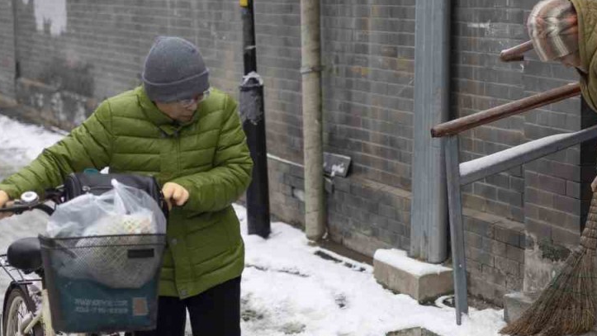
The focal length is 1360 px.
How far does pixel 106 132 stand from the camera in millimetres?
5046

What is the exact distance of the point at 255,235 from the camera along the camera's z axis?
10124 mm

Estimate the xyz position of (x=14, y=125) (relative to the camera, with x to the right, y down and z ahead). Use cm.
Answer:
(-371, -55, 1799)

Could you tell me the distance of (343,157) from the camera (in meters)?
9.68

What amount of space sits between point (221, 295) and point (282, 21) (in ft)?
18.5

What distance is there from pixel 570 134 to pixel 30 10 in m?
13.3

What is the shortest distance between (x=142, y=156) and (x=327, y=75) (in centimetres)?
489

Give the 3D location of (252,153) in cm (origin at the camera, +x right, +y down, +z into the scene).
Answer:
(-33, -11, 983)

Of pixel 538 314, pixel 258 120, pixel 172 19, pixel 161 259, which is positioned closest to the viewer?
pixel 161 259

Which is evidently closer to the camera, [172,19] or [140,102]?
[140,102]

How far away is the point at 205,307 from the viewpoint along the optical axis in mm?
5124

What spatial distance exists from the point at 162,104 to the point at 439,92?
10.9ft

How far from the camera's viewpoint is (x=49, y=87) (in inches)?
711

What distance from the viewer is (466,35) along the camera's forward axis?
799cm

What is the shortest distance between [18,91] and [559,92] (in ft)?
46.9

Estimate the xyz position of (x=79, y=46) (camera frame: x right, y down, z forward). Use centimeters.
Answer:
(-259, -144, 1632)

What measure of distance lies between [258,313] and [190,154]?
3.12m

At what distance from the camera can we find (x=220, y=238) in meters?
5.09

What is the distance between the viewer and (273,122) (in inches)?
431

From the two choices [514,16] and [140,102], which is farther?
[514,16]

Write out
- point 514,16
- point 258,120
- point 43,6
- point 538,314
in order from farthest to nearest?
point 43,6 → point 258,120 → point 514,16 → point 538,314

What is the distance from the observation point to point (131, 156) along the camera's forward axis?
5043 millimetres

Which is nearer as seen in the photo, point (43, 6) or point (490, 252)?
point (490, 252)
